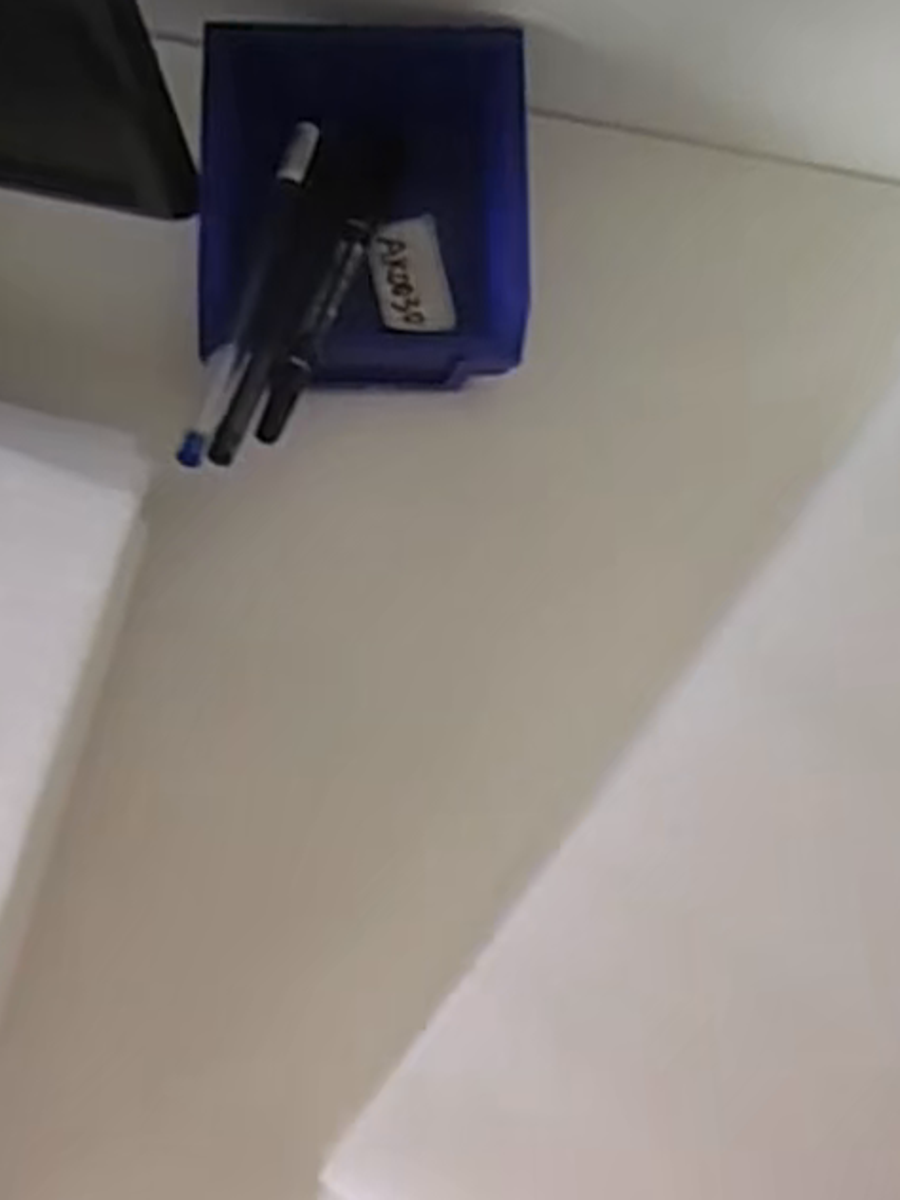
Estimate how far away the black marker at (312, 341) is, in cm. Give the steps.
Opposite edges: (367, 222), (257, 441)
Real size parallel to the image plane: about 7.7 cm
Size in pixels = sqrt((367 - 257)^2 + (441 - 222)^2) = 245 px
Focal length: about 1290 px
Distance from the camera = focal length * real size / size in pixels = 1290 * 7.7 / 245 = 40.5 cm
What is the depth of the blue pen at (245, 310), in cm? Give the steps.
Opposite edges: (313, 124), (189, 467)
Real size parallel to the image plane: about 11.7 cm
Size in pixels = sqrt((313 - 189)^2 + (467 - 124)^2) = 365 px
Distance from the camera = focal length * real size / size in pixels = 1290 * 11.7 / 365 = 41.4 cm
